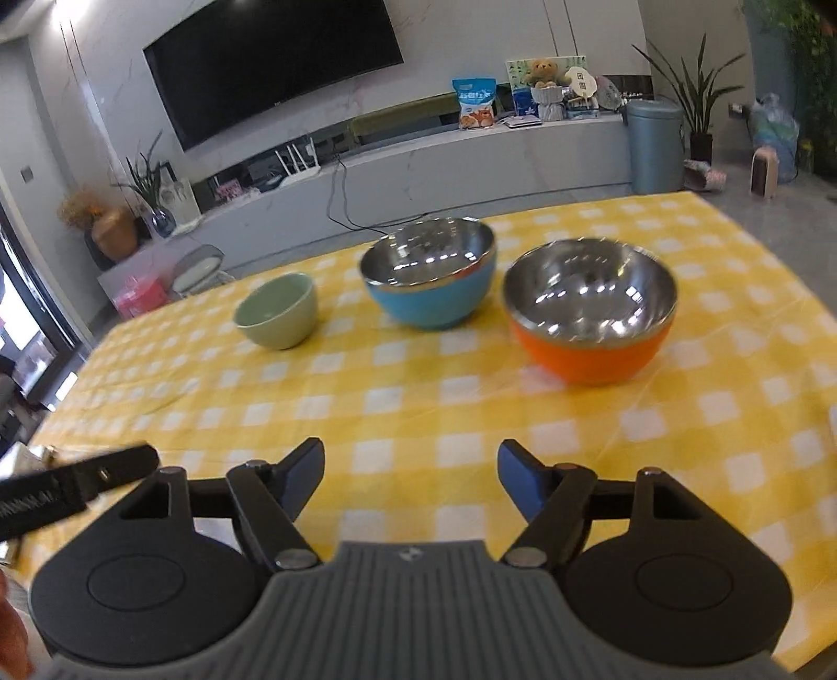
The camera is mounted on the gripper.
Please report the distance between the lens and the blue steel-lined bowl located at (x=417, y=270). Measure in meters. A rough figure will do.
0.38
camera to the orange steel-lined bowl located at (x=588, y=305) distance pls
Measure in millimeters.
275
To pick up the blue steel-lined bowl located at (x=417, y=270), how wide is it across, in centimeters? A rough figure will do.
11
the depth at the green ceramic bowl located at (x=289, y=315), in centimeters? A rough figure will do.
37
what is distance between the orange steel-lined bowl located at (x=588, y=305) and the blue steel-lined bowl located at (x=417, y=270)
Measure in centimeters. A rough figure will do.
17
